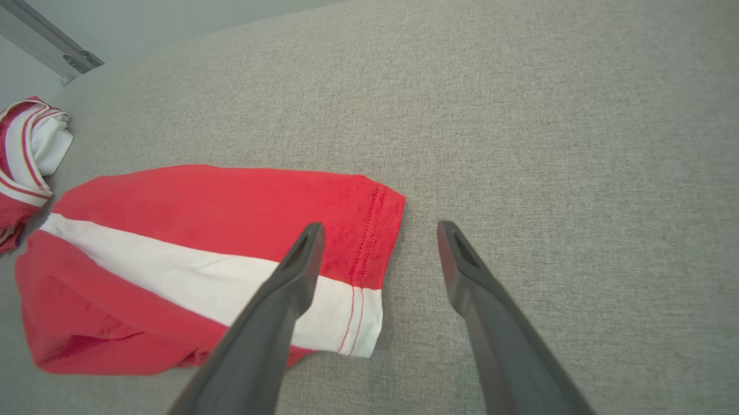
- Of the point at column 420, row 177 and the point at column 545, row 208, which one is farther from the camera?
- Farther: the point at column 420, row 177
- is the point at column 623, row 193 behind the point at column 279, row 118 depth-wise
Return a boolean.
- False
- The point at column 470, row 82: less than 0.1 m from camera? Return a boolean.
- False
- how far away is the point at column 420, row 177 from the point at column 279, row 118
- Just about 0.141 m.
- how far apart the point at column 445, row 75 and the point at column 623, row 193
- My estimate is 0.146 m.
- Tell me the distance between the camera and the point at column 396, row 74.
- It's about 0.239 m away.
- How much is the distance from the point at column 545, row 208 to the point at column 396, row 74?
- Roughly 0.158 m.
